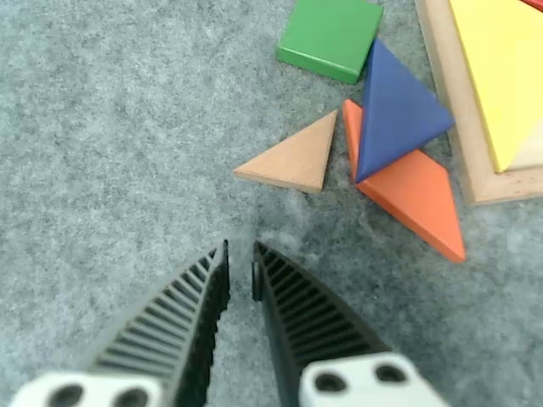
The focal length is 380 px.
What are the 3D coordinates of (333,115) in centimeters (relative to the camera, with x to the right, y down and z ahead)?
(2.5, -3.6, 15.5)

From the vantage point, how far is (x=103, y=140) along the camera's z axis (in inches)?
6.54

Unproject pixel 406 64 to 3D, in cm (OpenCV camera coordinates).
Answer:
(5.8, -6.1, 16.5)

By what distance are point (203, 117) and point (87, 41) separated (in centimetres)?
6.7

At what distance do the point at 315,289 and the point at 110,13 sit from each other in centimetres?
16.1

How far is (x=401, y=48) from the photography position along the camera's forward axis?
0.547ft

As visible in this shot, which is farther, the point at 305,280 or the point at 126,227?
the point at 126,227

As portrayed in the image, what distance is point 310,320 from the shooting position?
93 mm

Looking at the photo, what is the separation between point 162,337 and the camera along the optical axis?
0.087 metres

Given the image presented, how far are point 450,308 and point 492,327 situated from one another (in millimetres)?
16

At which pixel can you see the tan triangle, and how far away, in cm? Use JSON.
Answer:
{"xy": [293, 156], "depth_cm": 14.8}

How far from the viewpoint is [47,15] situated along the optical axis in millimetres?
181

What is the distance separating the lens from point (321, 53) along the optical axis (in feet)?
0.509

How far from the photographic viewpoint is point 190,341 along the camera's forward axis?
0.086 m

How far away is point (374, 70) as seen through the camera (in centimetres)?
15.2

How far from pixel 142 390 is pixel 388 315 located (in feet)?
0.326

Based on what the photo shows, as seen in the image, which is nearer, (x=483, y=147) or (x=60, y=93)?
(x=483, y=147)

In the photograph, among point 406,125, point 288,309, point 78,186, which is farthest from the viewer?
point 78,186

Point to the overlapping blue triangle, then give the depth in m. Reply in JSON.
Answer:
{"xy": [394, 111], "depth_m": 0.144}
